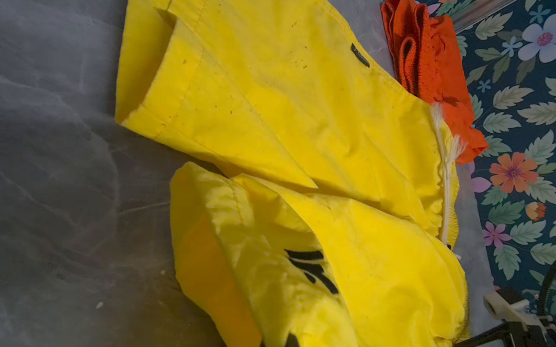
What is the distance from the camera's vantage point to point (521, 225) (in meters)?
0.62

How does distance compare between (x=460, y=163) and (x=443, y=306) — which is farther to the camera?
(x=460, y=163)

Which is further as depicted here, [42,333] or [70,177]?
[70,177]

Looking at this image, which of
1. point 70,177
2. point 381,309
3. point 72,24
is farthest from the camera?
point 381,309

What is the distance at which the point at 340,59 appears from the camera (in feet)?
1.23

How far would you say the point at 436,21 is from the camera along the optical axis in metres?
0.55

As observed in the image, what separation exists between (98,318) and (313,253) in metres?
0.14

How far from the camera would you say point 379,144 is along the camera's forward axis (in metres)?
0.39

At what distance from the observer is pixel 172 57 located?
17.3cm

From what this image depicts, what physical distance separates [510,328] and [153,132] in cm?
48.6

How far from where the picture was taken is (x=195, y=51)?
0.18 metres

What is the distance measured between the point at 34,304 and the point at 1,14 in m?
0.16

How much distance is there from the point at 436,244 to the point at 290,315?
0.33 m

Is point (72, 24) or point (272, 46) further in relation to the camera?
point (272, 46)

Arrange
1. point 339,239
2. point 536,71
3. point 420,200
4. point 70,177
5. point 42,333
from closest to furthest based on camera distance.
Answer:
point 42,333 < point 70,177 < point 339,239 < point 420,200 < point 536,71

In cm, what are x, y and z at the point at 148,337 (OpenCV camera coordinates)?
(-8.6, 10.3, 17.7)

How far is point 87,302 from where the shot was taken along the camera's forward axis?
0.16 metres

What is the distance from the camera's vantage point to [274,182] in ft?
0.78

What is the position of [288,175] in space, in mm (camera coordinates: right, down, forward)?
(9, 2, 243)

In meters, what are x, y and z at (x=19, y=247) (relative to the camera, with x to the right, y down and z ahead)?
(-0.143, 0.039, 0.151)

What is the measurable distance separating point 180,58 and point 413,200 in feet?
1.16

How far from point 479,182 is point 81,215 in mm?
813

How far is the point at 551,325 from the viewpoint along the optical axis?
0.37 m
